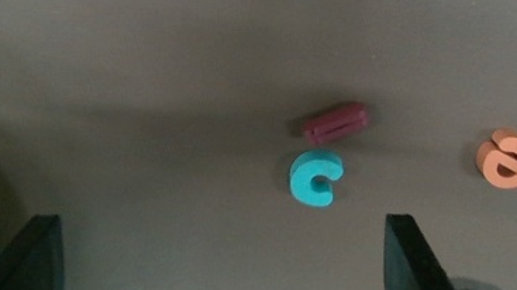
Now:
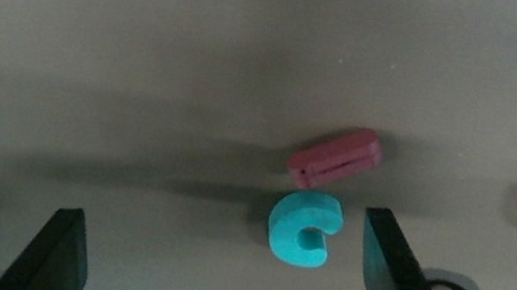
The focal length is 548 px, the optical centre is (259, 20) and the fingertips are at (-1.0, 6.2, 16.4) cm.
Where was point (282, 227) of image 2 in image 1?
[299, 175]
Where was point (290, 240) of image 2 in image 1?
[305, 185]
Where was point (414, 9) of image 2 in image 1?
[387, 14]
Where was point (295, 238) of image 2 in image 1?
[308, 184]
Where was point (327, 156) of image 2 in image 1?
[329, 121]
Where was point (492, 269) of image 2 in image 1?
[456, 208]
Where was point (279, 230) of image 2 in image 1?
[297, 177]
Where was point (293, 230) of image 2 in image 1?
[307, 177]
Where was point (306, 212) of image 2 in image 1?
[316, 163]
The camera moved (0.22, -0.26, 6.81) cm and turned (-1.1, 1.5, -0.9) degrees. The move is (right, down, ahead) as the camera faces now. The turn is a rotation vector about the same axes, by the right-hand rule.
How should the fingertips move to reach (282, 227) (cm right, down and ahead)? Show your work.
In image 1: (299, 175)
Lens distortion: small
With the camera's turn undone = (299, 175) rotated by (1.1, -1.5, 0.9) degrees = (282, 164)
Shift in y = 164 − 227 = -63 px
Pixels from centre = 164 − 20 = 144 px
Depth = (focal length × move down − pixels from centre × move ahead) / shift = (548 × (-0.26) − 144 × 6.81) / (-63) = (-142.48 − 980.64) / (-63) = -1123.12 / (-63) = 17.8 cm
Right of the camera = (x − centre x) × depth / focal length = (282 − 259) × 17.8 / 548 = 0.7 cm
Down from the camera = (y − centre y) × depth / focal length = (227 − 20) × 17.8 / 548 = 6.7 cm
Offset = (right, down, depth) − fingertips = (0.7, 6.7, 17.8) − (-1.0, 6.2, 16.4) = (1.7, 0.5, 1.4) cm
Between the fingers? maybe
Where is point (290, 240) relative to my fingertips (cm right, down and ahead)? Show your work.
In image 1: (305, 185)
Lens distortion: small
With the camera's turn undone = (305, 185) rotated by (1.1, -1.5, 0.9) degrees = (288, 174)
Shift in y = 174 − 240 = -66 px
Pixels from centre = 174 − 20 = 154 px
Depth = (focal length × move down − pixels from centre × move ahead) / shift = (548 × (-0.26) − 154 × 6.81) / (-66) = (-142.48 − 1048.74) / (-66) = -1191.22 / (-66) = 18.0 cm
Right of the camera = (x − centre x) × depth / focal length = (290 − 259) × 18.0 / 548 = 1.0 cm
Down from the camera = (y − centre y) × depth / focal length = (240 − 20) × 18.0 / 548 = 7.2 cm
Offset = (right, down, depth) − fingertips = (1.0, 7.2, 18.0) − (-1.0, 6.2, 16.4) = (2.0, 1.0, 1.6) cm
Between the fingers? maybe
